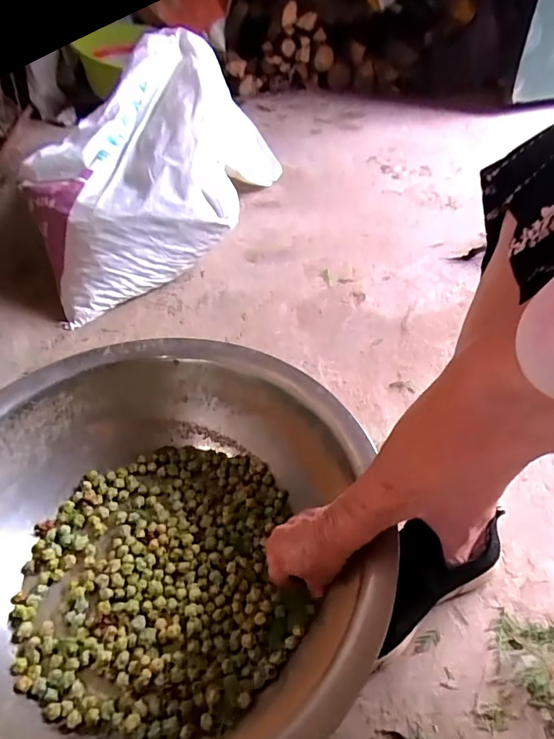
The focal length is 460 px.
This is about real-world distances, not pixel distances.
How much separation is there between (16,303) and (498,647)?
36.27 inches

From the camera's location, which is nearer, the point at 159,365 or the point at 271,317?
the point at 159,365

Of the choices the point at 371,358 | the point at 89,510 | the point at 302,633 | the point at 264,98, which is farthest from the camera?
the point at 264,98

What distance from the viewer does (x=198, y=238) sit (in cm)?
88.1

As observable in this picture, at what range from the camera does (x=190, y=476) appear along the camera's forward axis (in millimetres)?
596

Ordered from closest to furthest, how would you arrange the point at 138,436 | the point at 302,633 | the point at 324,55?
the point at 302,633 < the point at 138,436 < the point at 324,55

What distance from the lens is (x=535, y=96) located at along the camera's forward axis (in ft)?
5.972

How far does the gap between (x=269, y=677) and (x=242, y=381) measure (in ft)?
1.039

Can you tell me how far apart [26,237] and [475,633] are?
3.832ft

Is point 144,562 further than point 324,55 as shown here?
No

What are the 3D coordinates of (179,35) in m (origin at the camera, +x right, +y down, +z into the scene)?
(-0.227, -0.777, 1.066)

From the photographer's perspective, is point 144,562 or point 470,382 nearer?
point 470,382

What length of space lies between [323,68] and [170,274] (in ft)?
5.728

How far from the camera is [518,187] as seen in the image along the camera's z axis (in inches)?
12.32

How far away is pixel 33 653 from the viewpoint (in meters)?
0.449

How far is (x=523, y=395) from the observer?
0.881 feet

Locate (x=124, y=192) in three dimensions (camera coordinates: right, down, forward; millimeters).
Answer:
(-281, -327, 846)

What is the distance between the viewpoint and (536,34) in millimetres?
1676

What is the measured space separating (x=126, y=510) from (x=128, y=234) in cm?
49.7

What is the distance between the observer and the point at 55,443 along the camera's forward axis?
561 mm

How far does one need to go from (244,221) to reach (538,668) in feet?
3.186

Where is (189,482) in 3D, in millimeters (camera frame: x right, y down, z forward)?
(-113, 146, 591)

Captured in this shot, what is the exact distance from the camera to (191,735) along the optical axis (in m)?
0.403
